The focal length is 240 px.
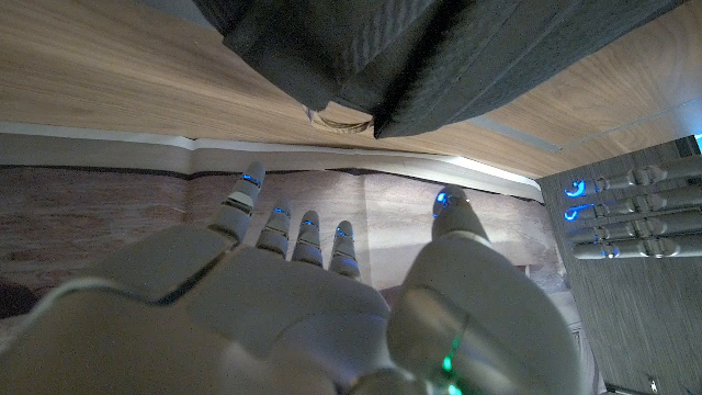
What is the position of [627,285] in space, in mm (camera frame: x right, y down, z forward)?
(1563, 422, 1350)

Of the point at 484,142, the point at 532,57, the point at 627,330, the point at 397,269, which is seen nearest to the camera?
the point at 532,57

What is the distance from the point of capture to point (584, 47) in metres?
0.163

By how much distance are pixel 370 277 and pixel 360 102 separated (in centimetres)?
23.4

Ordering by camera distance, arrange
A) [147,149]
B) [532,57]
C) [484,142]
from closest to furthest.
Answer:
[532,57] → [147,149] → [484,142]

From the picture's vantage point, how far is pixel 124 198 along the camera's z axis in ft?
0.901

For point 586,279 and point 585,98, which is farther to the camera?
point 586,279

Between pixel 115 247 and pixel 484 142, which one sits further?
pixel 484 142

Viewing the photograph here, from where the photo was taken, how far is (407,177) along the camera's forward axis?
425 millimetres

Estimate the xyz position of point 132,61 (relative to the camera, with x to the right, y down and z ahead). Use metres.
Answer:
(-0.189, -0.115, 0.214)

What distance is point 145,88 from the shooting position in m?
0.245

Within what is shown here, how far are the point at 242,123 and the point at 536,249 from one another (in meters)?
0.795

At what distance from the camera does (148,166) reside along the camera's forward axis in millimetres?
300

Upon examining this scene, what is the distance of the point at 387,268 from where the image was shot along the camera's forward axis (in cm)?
37.6

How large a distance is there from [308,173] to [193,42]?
0.187m

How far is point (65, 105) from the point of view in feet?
0.841

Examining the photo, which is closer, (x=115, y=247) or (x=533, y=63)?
(x=533, y=63)

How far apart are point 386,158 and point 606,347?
193.6 centimetres

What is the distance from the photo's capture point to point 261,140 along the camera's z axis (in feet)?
1.192

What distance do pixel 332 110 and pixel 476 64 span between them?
11.1 centimetres

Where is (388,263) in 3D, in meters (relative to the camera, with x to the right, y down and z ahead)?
(0.067, 0.087, 0.379)

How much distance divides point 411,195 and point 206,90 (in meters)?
0.333

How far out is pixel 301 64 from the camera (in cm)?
13.8
